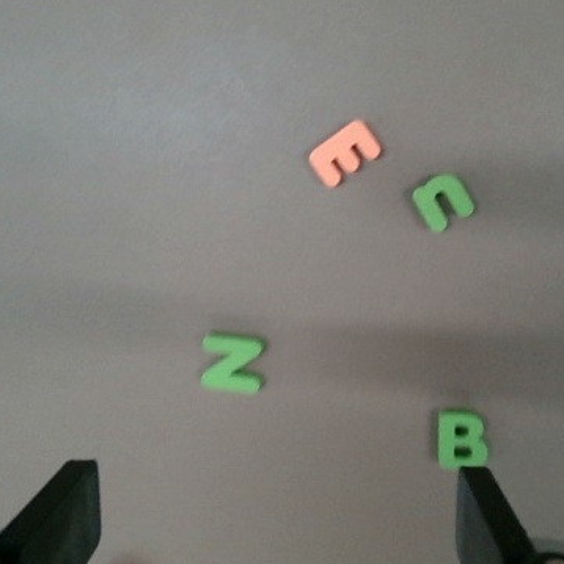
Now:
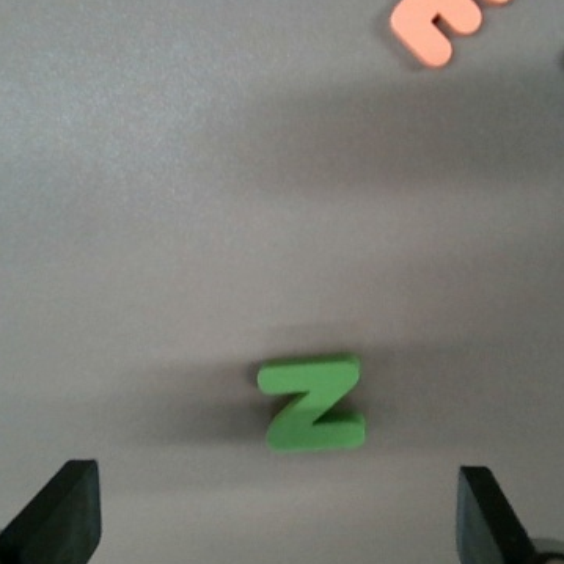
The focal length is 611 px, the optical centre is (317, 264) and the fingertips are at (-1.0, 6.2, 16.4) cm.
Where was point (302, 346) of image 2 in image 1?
[231, 328]
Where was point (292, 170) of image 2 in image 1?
[242, 225]
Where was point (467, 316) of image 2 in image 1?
[331, 330]
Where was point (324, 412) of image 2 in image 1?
[237, 368]
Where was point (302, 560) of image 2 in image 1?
[211, 459]
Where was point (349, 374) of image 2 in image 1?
[255, 349]
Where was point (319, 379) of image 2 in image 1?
[238, 349]
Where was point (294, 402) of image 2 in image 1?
[221, 360]
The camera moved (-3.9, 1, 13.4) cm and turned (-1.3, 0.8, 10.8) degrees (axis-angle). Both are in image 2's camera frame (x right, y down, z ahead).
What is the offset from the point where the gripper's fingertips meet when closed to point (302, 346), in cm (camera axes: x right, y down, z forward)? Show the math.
Same point in image 1: (231, 328)
Lens distortion: small
Corrected for the turn = (231, 328) rotated by (1.3, -0.8, -10.8) degrees = (235, 330)
Parallax in x = 235 - 302 = -67 px
Pixels from centre = 235 - 317 = -82 px
Depth = (focal length × move right - pixels from centre × move ahead) / parallax = (611 × (-3.9) - (-82) × 13.4) / (-67) = (-2382.9 - (-1098.8)) / (-67) = -1284.1 / (-67) = 19.2 cm
Right of the camera = (x - centre x) × depth / focal length = (302 - 317) × 19.2 / 611 = -0.5 cm
Down from the camera = (y - centre y) × depth / focal length = (346 - 264) × 19.2 / 611 = 2.6 cm
Offset = (right, down, depth) - fingertips = (-0.5, 2.6, 19.2) - (-1.0, 6.2, 16.4) = (0.5, -3.6, 2.8) cm
Between the fingers? no
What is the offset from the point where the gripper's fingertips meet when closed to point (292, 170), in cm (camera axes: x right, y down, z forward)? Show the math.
Same point in image 1: (242, 225)
Lens distortion: small
Corrected for the turn = (242, 225) rotated by (1.3, -0.8, -10.8) degrees = (226, 227)
Parallax in x = 226 - 292 = -66 px
Pixels from centre = 226 - 317 = -91 px
Depth = (focal length × move right - pixels from centre × move ahead) / parallax = (611 × (-3.9) - (-91) × 13.4) / (-66) = (-2382.9 - (-1219.4)) / (-66) = -1163.5 / (-66) = 17.6 cm
Right of the camera = (x - centre x) × depth / focal length = (292 - 317) × 17.6 / 611 = -0.7 cm
Down from the camera = (y - centre y) × depth / focal length = (170 - 264) × 17.6 / 611 = -2.7 cm
Offset = (right, down, depth) - fingertips = (-0.7, -2.7, 17.6) - (-1.0, 6.2, 16.4) = (0.3, -8.9, 1.2) cm
Between the fingers? no
